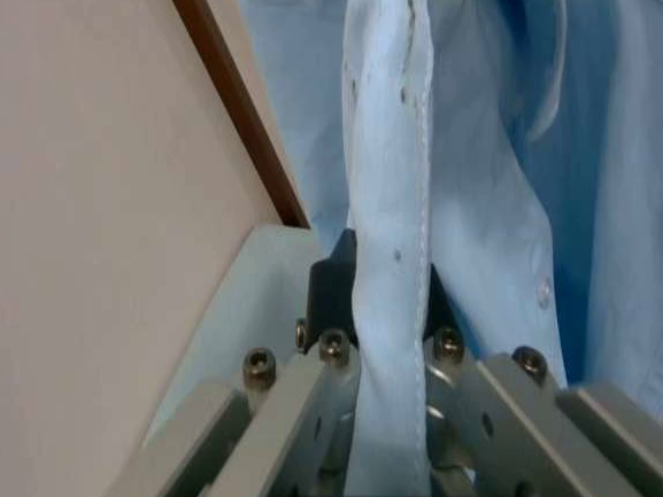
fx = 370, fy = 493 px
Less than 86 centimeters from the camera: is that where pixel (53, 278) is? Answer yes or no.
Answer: Yes
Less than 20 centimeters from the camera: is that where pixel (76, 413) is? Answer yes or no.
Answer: No
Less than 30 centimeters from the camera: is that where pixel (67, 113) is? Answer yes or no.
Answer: No
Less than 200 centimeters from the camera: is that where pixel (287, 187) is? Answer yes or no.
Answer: Yes
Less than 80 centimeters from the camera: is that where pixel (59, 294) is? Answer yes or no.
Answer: Yes
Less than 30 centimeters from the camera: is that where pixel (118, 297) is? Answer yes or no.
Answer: No
